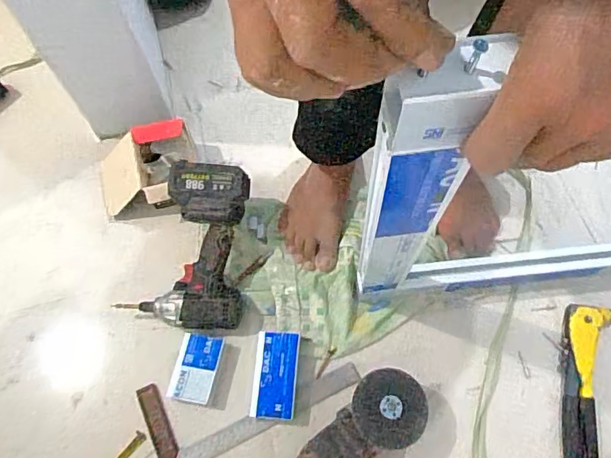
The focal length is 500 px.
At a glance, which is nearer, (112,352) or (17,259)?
(112,352)

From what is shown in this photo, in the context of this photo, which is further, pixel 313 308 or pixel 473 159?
pixel 313 308

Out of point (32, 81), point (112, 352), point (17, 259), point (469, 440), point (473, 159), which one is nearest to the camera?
point (473, 159)

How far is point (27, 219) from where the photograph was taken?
91.4 centimetres

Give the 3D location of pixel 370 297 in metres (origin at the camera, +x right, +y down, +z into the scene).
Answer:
(0.105, 0.108, 0.799)

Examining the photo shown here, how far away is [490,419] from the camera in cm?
72.5

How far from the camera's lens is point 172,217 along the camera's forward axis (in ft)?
2.895

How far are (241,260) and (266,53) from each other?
63.5cm

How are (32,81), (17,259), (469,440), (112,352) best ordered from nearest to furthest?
(469,440)
(112,352)
(17,259)
(32,81)

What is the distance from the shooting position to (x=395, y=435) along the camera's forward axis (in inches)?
25.31

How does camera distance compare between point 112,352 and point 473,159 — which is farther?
point 112,352

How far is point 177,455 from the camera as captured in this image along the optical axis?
72.3 cm

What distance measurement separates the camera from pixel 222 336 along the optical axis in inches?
30.09

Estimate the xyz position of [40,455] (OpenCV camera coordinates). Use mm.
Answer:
(-371, 318, 731)

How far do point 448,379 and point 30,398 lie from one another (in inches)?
24.59

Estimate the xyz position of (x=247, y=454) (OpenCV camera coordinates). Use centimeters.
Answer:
(-8.2, 32.1, 72.5)

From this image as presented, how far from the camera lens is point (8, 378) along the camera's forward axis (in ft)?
2.587

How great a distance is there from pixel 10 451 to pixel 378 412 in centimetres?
52.3

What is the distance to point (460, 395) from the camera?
0.742 metres

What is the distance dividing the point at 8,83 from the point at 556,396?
111.3 cm

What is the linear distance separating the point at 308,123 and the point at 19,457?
24.91 inches

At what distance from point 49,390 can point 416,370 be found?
0.551 meters

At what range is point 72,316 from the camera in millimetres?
828
